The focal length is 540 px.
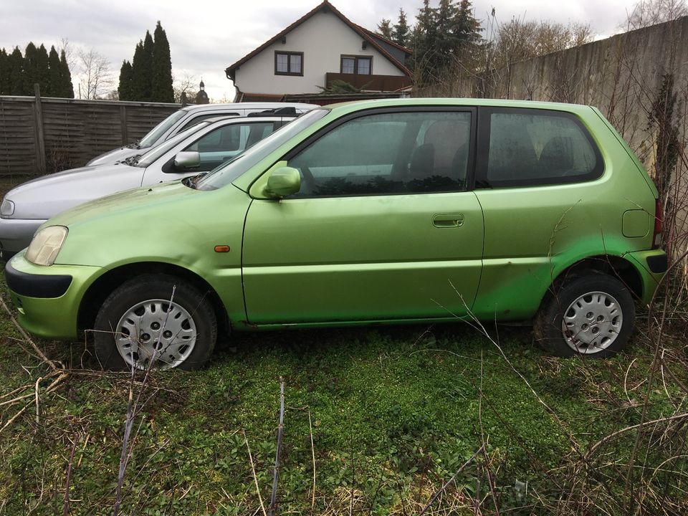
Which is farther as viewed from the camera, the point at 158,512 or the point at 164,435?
the point at 164,435

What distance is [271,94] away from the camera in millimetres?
32625

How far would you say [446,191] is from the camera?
11.5 feet

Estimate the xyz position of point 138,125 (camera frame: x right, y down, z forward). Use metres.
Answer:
(-5.39, -3.47, 14.30)

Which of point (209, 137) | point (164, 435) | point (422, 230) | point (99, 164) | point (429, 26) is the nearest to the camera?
point (164, 435)

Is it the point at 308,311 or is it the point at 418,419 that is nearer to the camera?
the point at 418,419

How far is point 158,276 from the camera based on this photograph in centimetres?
329

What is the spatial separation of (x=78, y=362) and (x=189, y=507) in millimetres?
1721

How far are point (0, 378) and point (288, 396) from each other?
70.8 inches

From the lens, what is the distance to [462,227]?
135 inches

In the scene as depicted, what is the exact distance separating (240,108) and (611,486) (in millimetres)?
7086

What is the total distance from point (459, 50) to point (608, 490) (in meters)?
9.74

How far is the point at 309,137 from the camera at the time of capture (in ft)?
11.2

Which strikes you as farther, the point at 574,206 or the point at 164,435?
the point at 574,206

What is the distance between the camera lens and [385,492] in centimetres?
240

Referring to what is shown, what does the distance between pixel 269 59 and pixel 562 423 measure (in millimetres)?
33233

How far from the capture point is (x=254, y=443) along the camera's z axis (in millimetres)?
2738

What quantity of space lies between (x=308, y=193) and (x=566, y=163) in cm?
175

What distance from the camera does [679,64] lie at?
4703 millimetres

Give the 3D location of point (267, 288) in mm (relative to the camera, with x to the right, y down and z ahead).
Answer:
(-468, 187, 3342)

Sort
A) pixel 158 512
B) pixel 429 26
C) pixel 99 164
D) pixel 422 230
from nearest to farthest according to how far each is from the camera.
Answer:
pixel 158 512, pixel 422 230, pixel 99 164, pixel 429 26

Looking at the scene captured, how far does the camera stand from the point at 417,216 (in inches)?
133

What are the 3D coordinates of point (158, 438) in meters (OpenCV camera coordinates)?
(-0.94, 0.92, 2.77)
